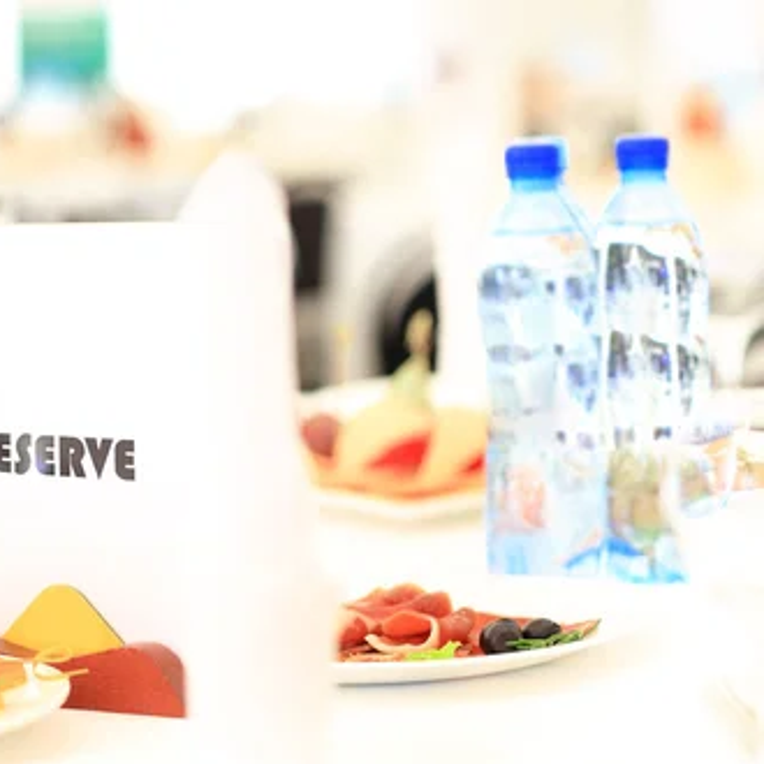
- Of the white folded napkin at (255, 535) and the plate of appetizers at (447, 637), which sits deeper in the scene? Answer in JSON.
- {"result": "plate of appetizers"}
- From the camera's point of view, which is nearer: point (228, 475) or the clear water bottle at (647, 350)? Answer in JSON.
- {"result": "point (228, 475)"}
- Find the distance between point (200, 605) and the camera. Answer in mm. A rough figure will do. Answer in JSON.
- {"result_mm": 1196}
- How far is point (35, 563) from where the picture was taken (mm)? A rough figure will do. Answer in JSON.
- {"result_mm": 1547}
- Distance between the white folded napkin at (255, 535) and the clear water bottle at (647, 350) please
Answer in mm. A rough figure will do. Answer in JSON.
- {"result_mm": 546}
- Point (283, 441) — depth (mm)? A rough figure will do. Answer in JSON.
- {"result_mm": 1180}
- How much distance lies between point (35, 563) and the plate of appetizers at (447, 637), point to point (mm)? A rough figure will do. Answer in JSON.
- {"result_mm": 193}
